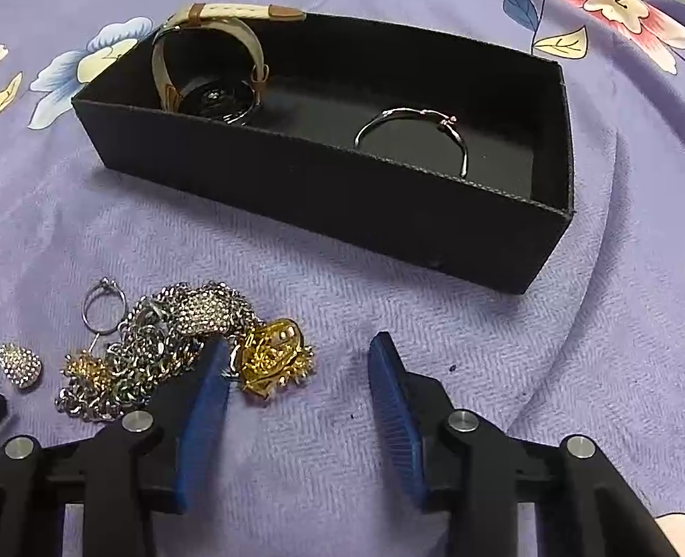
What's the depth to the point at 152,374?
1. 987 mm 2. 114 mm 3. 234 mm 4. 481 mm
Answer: 2
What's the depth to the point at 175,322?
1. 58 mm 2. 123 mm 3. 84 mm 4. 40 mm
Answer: 2
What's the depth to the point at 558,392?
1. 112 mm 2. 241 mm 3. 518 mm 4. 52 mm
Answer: 1
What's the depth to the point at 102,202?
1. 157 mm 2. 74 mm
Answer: 1
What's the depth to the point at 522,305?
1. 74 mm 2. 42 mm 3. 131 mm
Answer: 3
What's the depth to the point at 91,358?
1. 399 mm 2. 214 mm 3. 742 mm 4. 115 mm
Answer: 4
